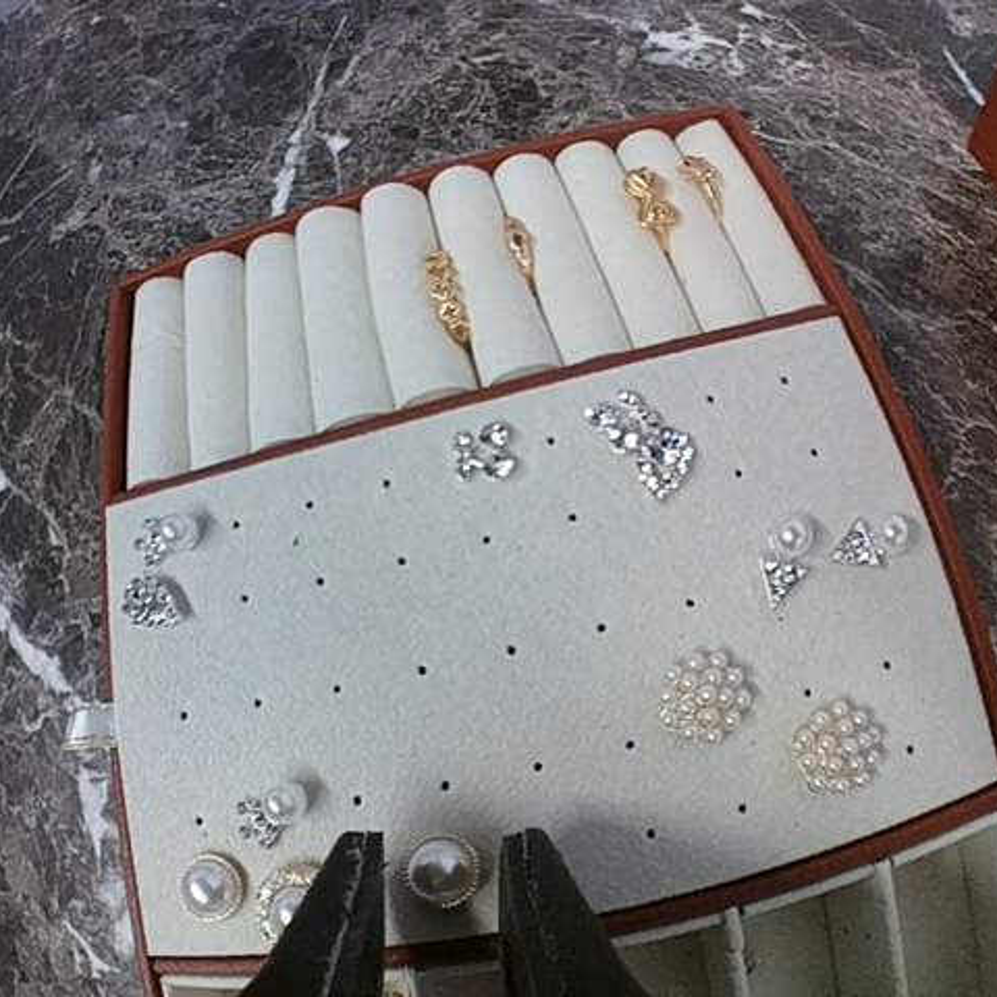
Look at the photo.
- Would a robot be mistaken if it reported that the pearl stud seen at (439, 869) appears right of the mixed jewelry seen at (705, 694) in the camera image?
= yes
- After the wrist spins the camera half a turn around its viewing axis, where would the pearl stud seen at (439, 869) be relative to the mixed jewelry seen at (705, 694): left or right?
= right
